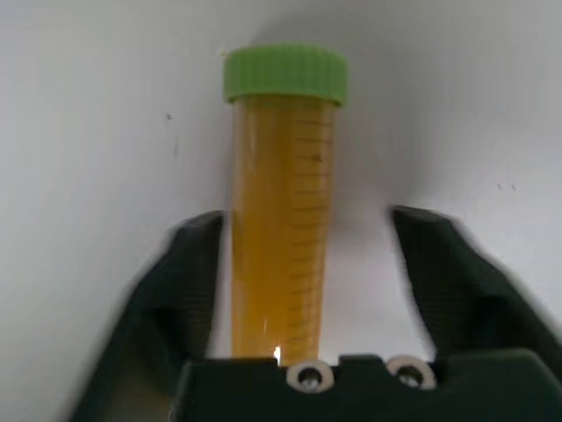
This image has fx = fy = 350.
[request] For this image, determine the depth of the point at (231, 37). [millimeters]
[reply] 107
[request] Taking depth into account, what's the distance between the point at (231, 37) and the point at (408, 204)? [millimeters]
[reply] 76
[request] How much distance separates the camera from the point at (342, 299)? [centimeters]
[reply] 10.7
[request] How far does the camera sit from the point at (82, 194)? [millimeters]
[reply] 117
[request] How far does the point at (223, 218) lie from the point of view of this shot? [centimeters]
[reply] 10.7
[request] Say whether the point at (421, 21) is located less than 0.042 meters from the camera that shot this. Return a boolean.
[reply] false
